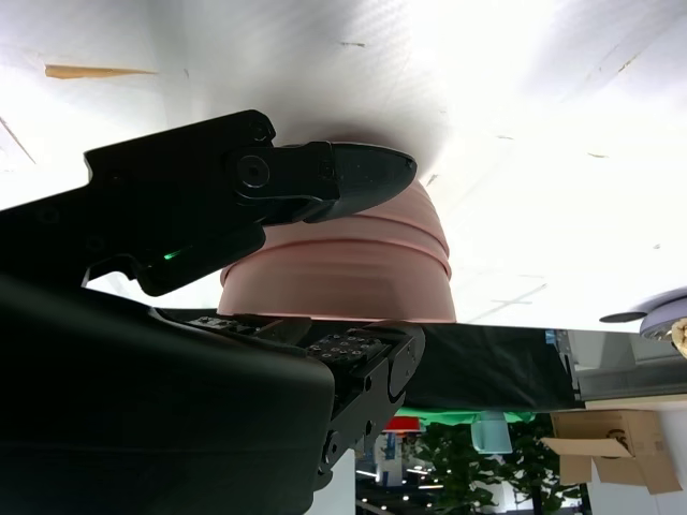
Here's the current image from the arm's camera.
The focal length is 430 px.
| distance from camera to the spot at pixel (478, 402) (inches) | 35.7 |
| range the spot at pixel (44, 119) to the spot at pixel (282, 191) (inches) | 7.2 |
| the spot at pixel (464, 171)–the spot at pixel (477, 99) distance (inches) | 2.5 |
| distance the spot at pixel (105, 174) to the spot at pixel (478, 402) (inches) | 37.5 |
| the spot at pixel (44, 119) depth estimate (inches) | 8.2 |
